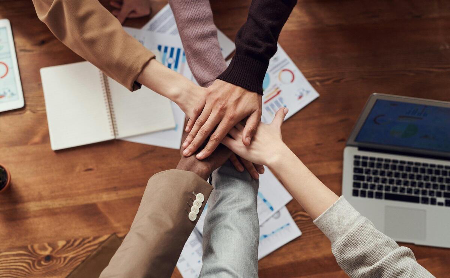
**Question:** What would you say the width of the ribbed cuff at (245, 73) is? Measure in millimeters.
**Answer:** 77 mm

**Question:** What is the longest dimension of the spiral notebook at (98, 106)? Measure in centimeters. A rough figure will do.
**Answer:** 29 cm

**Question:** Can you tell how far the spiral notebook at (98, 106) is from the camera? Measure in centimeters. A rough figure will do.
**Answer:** 117 cm

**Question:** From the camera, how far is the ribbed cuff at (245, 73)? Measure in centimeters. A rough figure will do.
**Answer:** 104 cm

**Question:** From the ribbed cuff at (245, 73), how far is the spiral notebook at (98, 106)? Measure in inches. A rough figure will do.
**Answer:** 14 in

